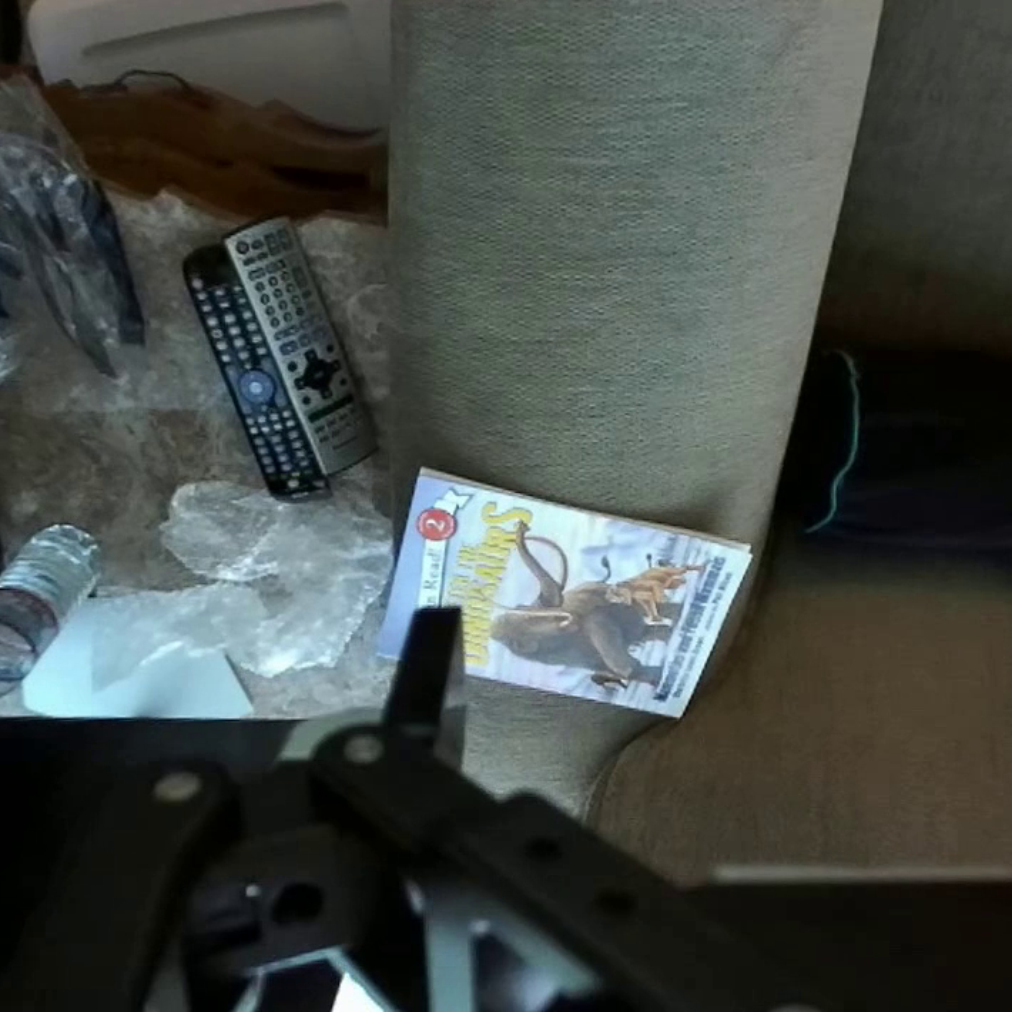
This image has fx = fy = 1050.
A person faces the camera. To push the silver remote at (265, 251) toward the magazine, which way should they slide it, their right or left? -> left
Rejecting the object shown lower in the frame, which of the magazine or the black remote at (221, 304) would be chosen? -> the black remote
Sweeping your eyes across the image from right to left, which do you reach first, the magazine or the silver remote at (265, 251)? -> the magazine
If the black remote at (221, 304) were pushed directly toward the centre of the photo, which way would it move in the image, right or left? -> right
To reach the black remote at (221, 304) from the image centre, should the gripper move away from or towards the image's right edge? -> away from
